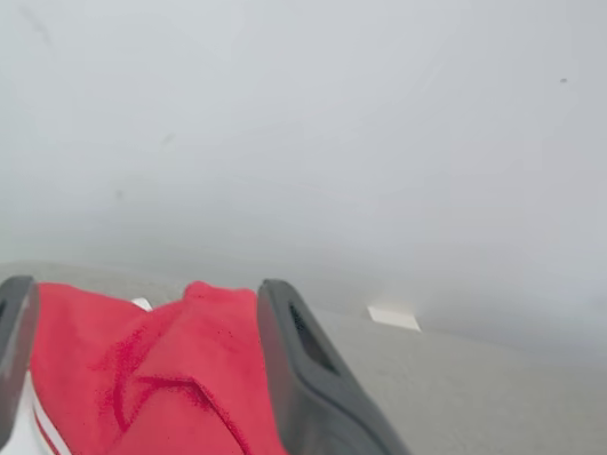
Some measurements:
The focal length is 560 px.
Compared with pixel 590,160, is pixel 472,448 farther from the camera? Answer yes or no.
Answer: No.
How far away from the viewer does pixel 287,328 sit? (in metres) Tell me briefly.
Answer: The camera is separated from pixel 287,328 by 0.094 m.
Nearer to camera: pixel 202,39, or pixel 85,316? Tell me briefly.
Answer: In the comparison between pixel 202,39 and pixel 85,316, the closer to the camera is pixel 85,316.
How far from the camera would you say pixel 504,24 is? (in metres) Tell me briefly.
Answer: From the lens, pixel 504,24 is about 0.586 m away.
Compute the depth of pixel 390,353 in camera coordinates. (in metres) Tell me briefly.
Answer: From the lens, pixel 390,353 is about 0.518 m away.
